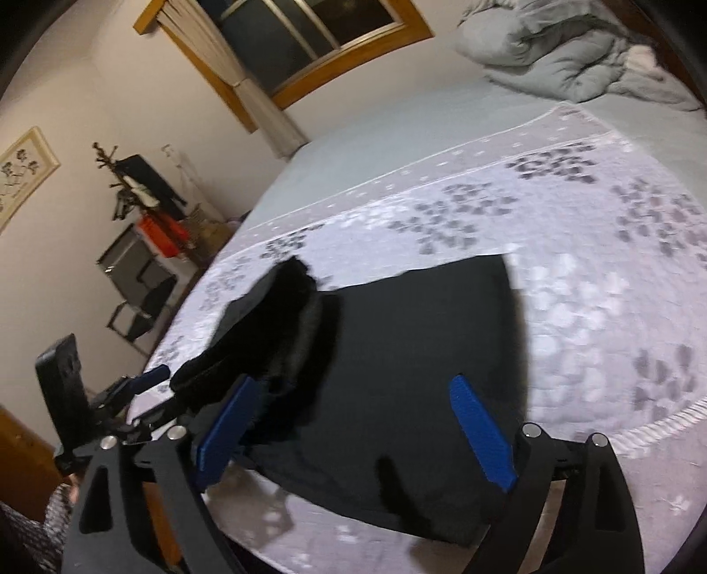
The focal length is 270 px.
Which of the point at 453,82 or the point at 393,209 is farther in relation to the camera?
the point at 453,82

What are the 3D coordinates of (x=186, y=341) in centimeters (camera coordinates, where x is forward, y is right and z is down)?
(58.3, -41.9, 10.4)

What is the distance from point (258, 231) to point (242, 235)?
12.2 centimetres

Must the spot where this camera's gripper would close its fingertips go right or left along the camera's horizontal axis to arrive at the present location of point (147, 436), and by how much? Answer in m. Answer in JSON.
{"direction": "left", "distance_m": 0.167}

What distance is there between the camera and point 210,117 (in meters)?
1.750

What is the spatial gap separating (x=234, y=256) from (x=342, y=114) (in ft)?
5.133

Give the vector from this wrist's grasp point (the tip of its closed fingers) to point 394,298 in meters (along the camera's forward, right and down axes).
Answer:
(0.114, 0.036, -0.038)

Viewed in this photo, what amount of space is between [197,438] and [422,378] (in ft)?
0.513

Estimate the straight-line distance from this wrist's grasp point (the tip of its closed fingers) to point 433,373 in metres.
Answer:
0.081

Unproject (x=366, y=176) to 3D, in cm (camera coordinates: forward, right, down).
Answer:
(70.0, 3.8, -34.6)

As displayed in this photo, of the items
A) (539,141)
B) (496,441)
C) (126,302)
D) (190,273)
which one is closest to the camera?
(496,441)

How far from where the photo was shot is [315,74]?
1.463 meters

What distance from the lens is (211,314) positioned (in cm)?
59.7

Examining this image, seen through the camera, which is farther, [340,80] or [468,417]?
[340,80]

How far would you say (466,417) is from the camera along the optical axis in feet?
0.303

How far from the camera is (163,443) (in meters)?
0.061

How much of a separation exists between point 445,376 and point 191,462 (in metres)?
0.165

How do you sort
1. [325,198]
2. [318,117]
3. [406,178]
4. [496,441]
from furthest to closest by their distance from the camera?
[318,117], [325,198], [406,178], [496,441]

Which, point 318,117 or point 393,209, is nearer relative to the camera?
point 393,209

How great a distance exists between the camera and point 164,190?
1560 millimetres

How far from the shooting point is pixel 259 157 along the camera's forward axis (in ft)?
6.841

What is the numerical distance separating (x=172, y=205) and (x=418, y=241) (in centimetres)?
206.0

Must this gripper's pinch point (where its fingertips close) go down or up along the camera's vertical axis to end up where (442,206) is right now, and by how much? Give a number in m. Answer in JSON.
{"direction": "up", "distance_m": 0.191}

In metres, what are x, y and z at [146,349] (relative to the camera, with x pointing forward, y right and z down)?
(1.683, -1.652, 0.396)

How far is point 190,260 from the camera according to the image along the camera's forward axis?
2.033 meters

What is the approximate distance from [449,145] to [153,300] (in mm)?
1979

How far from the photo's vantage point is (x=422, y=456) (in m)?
0.153
